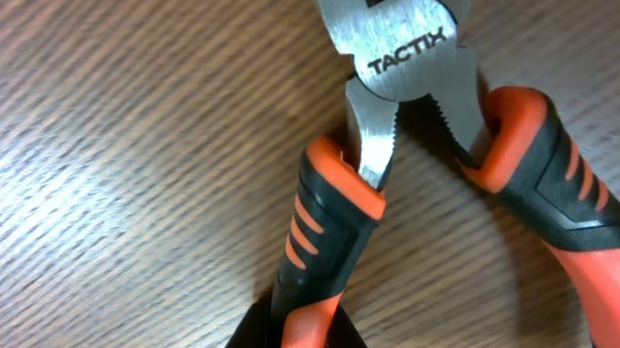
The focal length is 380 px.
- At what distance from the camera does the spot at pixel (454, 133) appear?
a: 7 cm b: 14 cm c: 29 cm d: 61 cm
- a
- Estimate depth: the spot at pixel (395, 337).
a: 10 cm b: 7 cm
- a
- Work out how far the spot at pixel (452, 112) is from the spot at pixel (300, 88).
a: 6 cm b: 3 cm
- b
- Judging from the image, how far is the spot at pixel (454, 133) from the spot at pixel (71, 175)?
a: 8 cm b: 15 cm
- a
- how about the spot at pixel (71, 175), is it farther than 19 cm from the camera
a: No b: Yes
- a
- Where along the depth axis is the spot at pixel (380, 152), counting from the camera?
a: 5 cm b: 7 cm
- b
